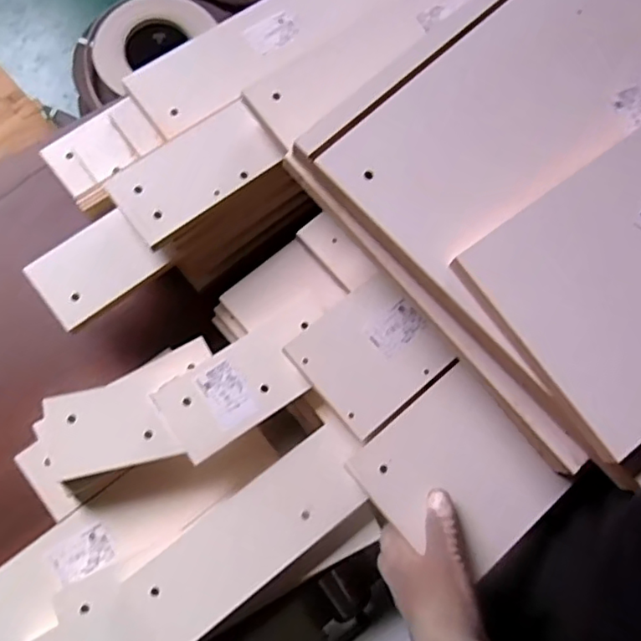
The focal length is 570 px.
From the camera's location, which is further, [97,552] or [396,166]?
[97,552]

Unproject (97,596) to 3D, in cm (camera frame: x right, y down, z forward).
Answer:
(-19.9, 24.7, 51.3)

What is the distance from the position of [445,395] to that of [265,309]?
19.8 cm

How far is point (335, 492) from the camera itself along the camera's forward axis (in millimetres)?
531

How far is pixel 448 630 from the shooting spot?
0.421m

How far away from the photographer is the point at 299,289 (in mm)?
588

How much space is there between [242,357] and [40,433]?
0.207 meters

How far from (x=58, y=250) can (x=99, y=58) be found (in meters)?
0.964

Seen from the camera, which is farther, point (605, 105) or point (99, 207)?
point (99, 207)

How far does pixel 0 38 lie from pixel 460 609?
5.816 feet

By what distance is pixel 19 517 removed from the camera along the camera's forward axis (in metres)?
0.556

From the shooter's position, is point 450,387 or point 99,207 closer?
point 450,387

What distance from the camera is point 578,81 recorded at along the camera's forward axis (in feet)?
1.626

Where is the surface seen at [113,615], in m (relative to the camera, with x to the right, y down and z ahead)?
(-0.183, 0.260, 0.506)

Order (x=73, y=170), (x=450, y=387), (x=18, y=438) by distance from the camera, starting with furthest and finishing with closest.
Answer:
(x=73, y=170)
(x=18, y=438)
(x=450, y=387)

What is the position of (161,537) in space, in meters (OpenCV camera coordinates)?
(-0.151, 0.206, 0.545)

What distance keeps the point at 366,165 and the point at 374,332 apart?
158mm

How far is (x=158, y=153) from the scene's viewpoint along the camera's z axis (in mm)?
560

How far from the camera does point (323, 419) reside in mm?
565

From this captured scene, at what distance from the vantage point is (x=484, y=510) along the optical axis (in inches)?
19.55

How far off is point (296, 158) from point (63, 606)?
0.448 meters

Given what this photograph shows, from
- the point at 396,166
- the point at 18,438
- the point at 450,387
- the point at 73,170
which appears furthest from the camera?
the point at 73,170

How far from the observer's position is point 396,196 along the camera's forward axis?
0.455m
